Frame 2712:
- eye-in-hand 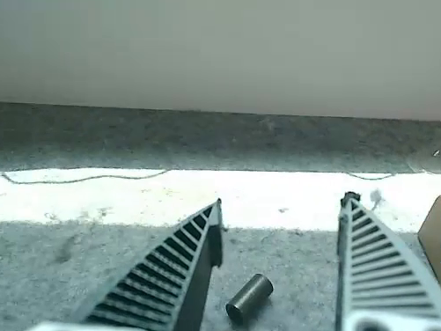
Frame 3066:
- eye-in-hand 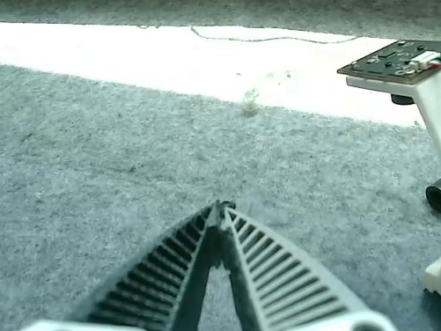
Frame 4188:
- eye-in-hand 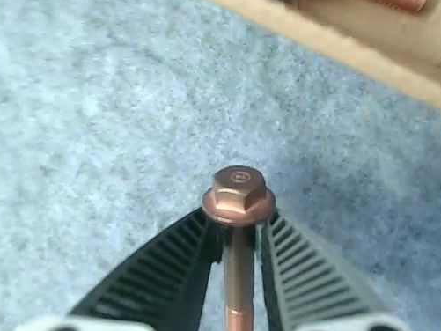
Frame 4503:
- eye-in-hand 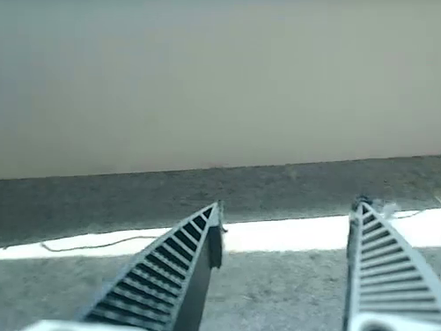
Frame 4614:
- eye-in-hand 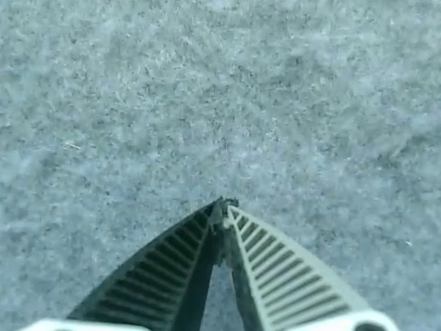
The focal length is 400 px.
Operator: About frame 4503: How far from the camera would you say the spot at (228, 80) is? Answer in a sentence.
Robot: Along the camera's viewing axis, the spot at (228, 80) is 18.5 inches out.
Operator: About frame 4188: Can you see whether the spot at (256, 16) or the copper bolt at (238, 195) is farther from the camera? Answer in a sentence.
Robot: Of the spot at (256, 16) and the copper bolt at (238, 195), the one sitting further away is the copper bolt at (238, 195).
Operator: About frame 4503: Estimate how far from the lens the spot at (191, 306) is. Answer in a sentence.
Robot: The z-distance from the camera to the spot at (191, 306) is 3.8 inches.
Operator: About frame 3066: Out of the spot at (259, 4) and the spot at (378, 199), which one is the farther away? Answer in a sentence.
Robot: For the spot at (259, 4) versus the spot at (378, 199), the deeper object is the spot at (259, 4).
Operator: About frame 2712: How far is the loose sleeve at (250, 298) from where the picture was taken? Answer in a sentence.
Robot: The loose sleeve at (250, 298) appears at a camera distance of 11.0 inches.
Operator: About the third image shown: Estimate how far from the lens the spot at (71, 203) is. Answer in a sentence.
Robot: Looking through the camera, the spot at (71, 203) is about 6.5 inches away.
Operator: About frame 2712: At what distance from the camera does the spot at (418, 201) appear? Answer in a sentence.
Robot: The spot at (418, 201) sits 15.6 inches from the camera.
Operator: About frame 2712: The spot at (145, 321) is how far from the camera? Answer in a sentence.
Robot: The distance between the lens and the spot at (145, 321) is 3.5 inches.
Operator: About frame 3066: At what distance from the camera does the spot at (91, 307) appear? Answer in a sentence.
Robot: The spot at (91, 307) lies at roughly 3.3 inches from the camera.
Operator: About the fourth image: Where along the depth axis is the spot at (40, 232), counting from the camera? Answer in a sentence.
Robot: The spot at (40, 232) lies at roughly 16.4 inches from the camera.
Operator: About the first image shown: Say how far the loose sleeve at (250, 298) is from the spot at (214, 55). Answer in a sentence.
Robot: Between the loose sleeve at (250, 298) and the spot at (214, 55), the distance is 11.3 inches.
